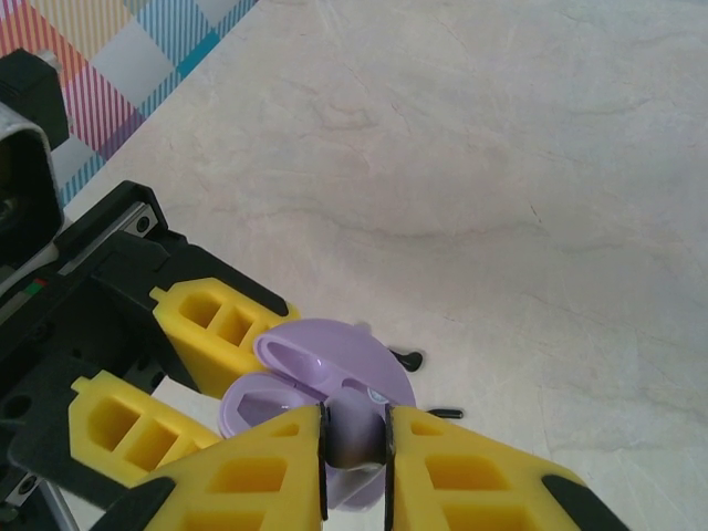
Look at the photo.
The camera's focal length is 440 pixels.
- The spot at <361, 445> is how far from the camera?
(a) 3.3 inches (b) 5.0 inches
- a
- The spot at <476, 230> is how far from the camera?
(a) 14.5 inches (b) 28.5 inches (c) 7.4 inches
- a
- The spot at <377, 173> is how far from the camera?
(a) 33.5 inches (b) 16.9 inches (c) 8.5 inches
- b
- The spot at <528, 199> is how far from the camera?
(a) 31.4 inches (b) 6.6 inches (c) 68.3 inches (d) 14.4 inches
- d
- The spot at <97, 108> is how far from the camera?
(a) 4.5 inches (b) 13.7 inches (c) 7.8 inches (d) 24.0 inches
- d
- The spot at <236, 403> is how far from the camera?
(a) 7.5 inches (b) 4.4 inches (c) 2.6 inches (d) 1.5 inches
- b
